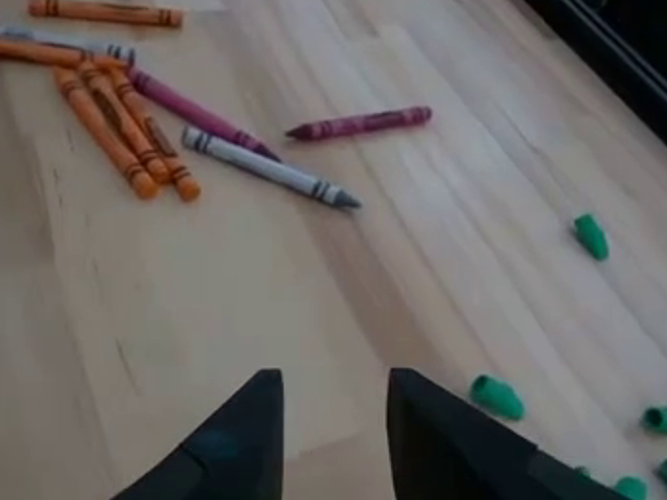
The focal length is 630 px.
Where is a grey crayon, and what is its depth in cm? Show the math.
Position in the image: (206, 144)
Opposite edges: (184, 134), (360, 205)
Span in the image = √((360 − 184)² + (205 − 134)²) = 190 px
True span ≈ 9.1 cm
Depth = focal length × true span / span in the image = 630 × 9.1 / 190 = 30.2 cm
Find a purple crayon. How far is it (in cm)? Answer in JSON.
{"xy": [414, 115], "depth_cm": 35.1}
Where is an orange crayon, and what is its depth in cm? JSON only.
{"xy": [69, 87], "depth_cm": 29.9}
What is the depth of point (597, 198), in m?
0.354
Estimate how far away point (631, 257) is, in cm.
33.0
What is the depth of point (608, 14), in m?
2.236
